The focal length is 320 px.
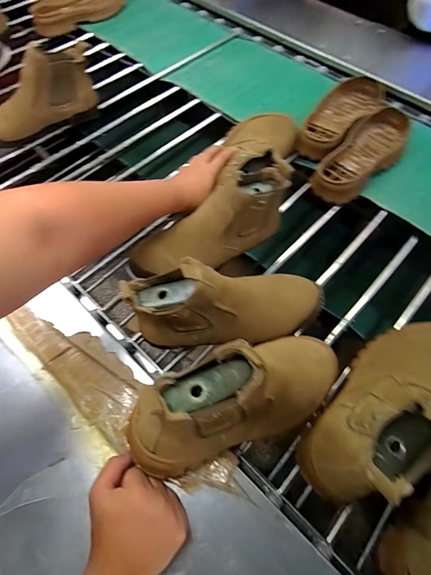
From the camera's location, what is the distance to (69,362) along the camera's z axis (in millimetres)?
426

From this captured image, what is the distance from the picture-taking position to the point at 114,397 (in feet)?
1.327

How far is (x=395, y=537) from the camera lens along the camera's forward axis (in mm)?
348

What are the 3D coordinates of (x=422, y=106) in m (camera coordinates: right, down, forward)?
(0.499, -0.437, 0.771)

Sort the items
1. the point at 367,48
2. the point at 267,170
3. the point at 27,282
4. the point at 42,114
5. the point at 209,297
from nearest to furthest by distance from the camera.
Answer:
the point at 27,282, the point at 209,297, the point at 267,170, the point at 42,114, the point at 367,48

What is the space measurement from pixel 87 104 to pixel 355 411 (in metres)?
0.773

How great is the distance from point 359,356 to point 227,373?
24.9 centimetres

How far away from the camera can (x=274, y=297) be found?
16.96 inches

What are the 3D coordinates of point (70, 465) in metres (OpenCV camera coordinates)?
(-0.168, 0.206, 0.370)

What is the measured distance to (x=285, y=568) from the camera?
12.96 inches

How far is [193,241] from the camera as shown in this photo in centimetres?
48.6

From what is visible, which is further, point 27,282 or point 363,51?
point 363,51

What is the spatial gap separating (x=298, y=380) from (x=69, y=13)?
1.193 metres

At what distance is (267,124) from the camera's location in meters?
0.635

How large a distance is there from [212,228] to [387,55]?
0.860 metres

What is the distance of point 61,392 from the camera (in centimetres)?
41.0

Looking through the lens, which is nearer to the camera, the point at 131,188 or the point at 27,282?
the point at 27,282

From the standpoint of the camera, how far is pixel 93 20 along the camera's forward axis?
0.961m

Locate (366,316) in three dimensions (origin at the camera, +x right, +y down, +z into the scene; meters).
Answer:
(0.391, 0.075, 0.825)

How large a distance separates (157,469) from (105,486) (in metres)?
0.054

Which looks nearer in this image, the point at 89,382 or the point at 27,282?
the point at 27,282

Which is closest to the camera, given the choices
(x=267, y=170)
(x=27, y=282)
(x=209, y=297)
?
(x=27, y=282)

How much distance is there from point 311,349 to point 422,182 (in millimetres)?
490
